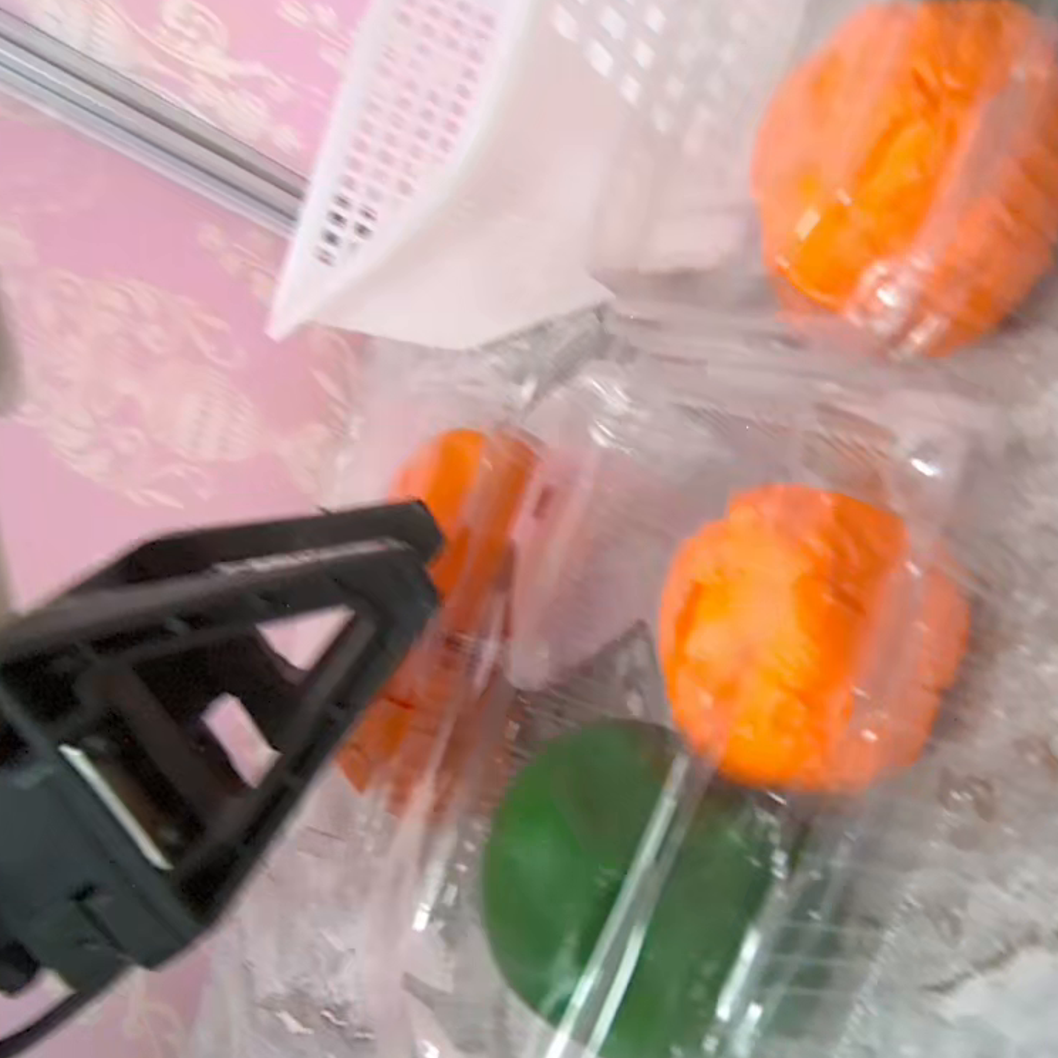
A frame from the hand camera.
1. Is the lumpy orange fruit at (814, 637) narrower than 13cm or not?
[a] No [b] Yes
[b] Yes
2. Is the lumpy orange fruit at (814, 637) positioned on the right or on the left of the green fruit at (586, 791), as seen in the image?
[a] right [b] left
[a] right
